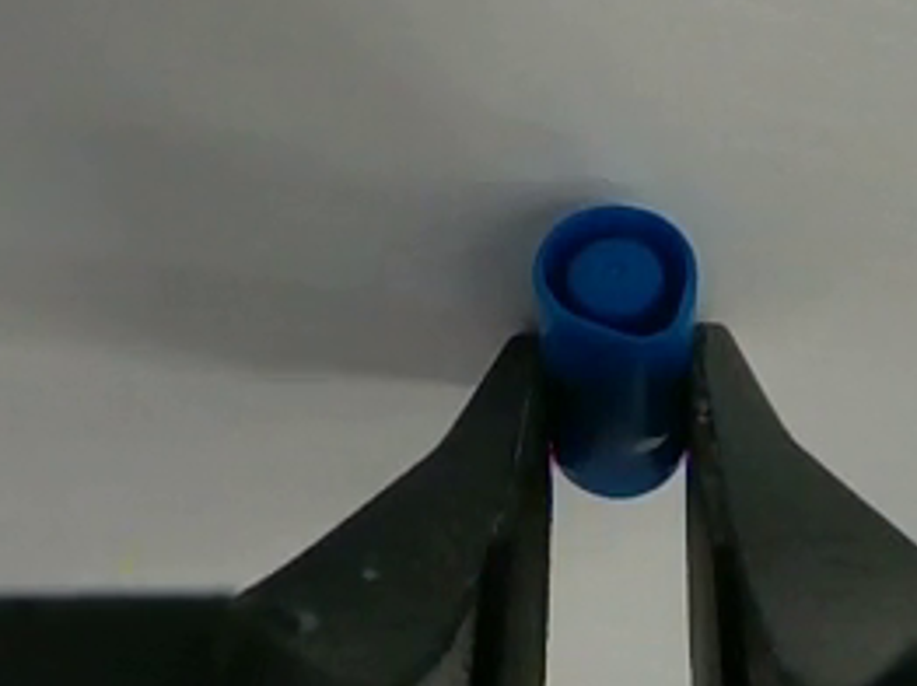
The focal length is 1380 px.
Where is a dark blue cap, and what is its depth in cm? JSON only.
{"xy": [614, 271], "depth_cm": 12.9}
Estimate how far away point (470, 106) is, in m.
0.125
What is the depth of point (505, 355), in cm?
13.4
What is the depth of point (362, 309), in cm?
14.0
